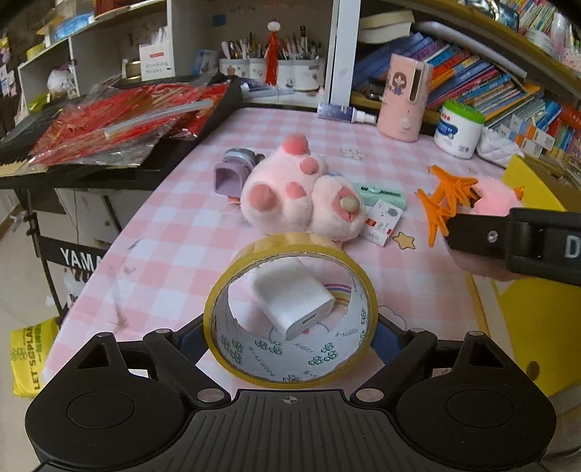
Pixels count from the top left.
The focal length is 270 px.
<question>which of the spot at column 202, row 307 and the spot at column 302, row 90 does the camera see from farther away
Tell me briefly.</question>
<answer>The spot at column 302, row 90 lies farther out.</answer>
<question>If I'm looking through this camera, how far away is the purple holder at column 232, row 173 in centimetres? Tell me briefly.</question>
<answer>Maybe 25.1 cm.</answer>
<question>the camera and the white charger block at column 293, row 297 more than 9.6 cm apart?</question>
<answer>Yep.</answer>
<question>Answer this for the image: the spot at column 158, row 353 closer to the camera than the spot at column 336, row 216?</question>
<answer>Yep.</answer>
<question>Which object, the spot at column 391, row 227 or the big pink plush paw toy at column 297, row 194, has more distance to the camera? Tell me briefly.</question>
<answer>Probably the spot at column 391, row 227.</answer>
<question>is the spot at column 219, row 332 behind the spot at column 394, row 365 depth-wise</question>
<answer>Yep.</answer>
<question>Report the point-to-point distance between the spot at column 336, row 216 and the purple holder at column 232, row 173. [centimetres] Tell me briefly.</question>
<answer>It comes to 11.0 cm.</answer>
